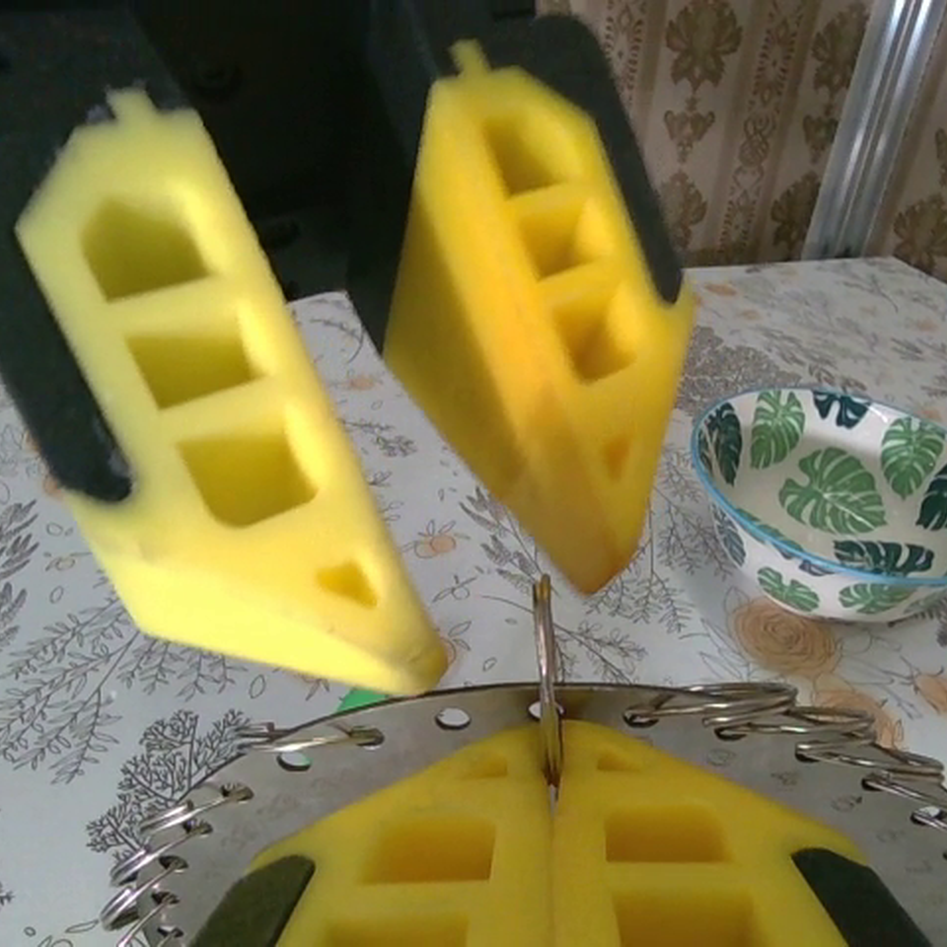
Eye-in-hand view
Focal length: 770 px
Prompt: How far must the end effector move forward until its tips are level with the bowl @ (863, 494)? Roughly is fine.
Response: Approximately 230 mm

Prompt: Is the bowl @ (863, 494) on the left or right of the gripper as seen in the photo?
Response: Right

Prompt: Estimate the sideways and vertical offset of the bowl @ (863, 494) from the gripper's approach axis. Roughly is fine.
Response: Right by 142 mm / down by 79 mm

